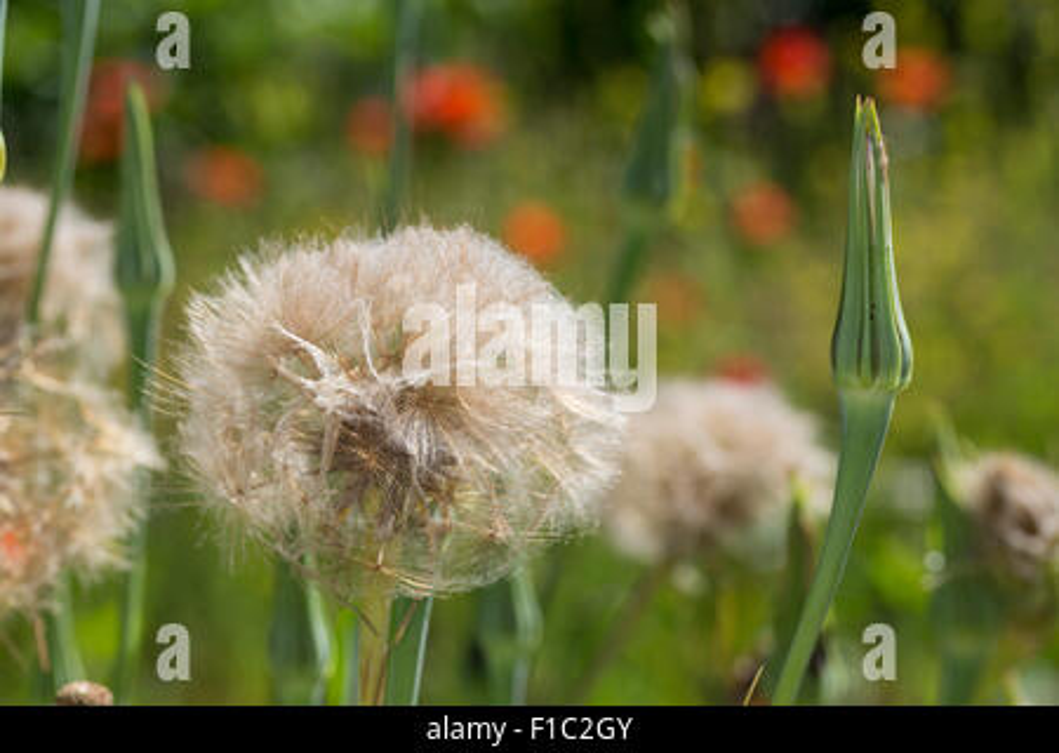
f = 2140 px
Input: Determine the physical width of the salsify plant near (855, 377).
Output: Approx. 1.3 centimetres
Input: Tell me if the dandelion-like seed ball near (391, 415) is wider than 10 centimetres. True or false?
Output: False
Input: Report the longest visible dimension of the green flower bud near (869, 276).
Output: Approx. 5.5 centimetres
